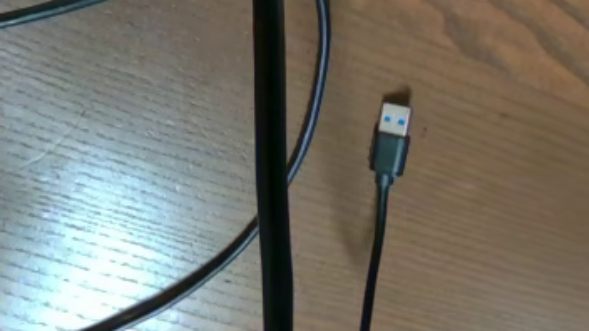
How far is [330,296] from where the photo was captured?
0.862 feet

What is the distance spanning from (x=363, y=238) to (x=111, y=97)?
128 millimetres

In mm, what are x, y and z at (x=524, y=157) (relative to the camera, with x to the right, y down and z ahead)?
(107, -3, 257)

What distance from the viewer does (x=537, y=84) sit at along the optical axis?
24.4cm

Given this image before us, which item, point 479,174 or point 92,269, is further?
point 479,174

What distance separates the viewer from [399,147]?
235mm

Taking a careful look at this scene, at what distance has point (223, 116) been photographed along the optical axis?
21.6 centimetres

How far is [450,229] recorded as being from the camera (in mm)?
264

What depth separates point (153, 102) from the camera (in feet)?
0.68

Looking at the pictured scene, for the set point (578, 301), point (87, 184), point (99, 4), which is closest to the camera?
point (99, 4)

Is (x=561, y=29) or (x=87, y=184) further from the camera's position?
(x=561, y=29)

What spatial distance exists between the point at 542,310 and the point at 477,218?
0.08 metres

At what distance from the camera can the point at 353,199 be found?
0.24 metres

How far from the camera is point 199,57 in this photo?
0.20 meters

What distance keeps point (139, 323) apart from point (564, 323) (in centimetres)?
23.4

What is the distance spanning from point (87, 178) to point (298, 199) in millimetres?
88

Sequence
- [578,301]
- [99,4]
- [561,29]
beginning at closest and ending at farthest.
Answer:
[99,4] < [561,29] < [578,301]

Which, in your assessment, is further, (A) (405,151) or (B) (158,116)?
(A) (405,151)

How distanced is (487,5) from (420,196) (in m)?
0.09

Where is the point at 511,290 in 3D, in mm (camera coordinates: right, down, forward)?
(114, 66, 288)

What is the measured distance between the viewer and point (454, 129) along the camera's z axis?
24.2 centimetres

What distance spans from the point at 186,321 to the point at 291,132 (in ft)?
0.34

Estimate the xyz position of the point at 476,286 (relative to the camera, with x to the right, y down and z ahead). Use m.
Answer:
(0.094, 0.063, 0.282)
